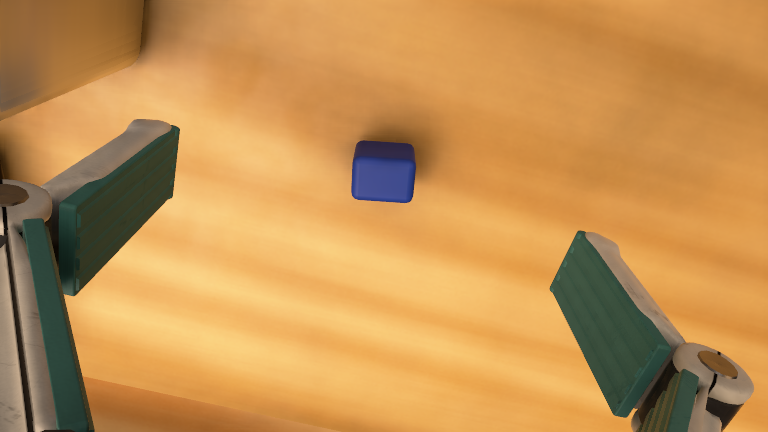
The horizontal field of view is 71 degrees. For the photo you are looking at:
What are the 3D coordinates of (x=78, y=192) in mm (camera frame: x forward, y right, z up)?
(118, -67, 5)

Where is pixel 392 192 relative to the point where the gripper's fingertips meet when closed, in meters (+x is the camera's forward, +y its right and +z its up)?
(0.033, 0.005, 0.010)

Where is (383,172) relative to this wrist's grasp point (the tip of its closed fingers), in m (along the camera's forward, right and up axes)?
(0.029, 0.002, 0.017)

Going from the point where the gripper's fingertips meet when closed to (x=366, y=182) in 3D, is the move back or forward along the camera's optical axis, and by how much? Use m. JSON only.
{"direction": "forward", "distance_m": 0.031}

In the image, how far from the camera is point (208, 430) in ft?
0.954

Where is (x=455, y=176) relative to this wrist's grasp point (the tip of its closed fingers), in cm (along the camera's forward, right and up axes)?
(5.5, 3.2, 1.8)

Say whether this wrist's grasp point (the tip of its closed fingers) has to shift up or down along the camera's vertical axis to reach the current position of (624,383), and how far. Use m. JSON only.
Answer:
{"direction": "down", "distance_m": 0.041}

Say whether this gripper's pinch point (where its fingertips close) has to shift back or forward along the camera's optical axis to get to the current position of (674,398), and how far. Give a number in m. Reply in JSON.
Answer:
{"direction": "back", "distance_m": 0.061}

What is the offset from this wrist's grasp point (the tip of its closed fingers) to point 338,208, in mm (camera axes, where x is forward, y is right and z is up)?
(62, -17, 4)

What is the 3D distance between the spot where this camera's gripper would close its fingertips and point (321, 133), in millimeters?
63

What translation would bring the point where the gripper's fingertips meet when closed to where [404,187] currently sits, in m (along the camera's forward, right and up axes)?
(0.032, 0.010, 0.012)

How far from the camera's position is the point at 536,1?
197 millimetres

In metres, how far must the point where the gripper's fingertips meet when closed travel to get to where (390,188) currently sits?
0.034

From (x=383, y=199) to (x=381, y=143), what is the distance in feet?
0.081

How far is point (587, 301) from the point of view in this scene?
16.2 cm

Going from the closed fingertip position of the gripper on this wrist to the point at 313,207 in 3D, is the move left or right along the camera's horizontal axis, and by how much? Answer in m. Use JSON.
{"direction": "left", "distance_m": 0.028}

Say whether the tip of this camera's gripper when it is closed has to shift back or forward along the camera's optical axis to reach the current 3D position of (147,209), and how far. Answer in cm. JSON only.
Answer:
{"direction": "back", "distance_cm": 1.8}

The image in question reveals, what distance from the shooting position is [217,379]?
0.278 metres

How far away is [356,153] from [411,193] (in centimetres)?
2.6

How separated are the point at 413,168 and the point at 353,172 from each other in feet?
0.074
